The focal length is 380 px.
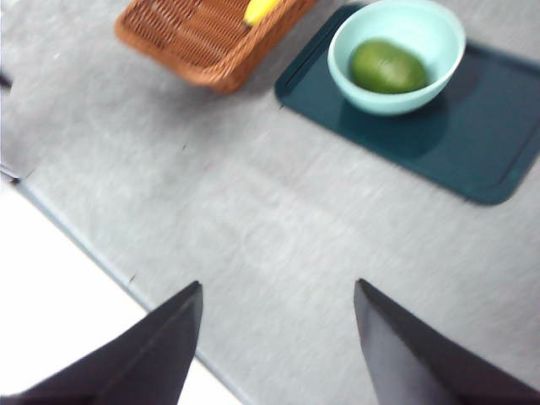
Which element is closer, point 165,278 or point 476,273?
point 476,273

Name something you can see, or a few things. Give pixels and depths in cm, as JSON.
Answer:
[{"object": "basket", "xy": [212, 35], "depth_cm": 50.9}, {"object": "dark tray", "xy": [472, 136], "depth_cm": 36.3}, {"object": "green avocado", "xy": [387, 67], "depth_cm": 35.5}]

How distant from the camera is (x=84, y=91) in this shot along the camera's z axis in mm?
537

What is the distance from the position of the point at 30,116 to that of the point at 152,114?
0.654 ft

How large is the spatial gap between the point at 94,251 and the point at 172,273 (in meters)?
0.105

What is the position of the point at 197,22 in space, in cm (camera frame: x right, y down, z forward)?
(-10.9, -24.7, 52.6)

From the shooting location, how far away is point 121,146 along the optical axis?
0.476m

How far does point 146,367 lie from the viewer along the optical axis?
0.082m

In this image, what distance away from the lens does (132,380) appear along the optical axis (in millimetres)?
76

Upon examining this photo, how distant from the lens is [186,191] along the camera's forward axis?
16.67 inches

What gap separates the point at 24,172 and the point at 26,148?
39 mm

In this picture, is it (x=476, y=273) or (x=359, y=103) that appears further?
(x=359, y=103)

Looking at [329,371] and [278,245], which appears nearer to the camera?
[329,371]

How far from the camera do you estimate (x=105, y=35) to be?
1.900 ft

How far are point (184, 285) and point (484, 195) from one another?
0.954 feet

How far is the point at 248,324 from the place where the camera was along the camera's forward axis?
0.346 m

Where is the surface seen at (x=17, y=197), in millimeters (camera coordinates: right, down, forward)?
(-331, -6, 487)

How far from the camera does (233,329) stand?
348mm
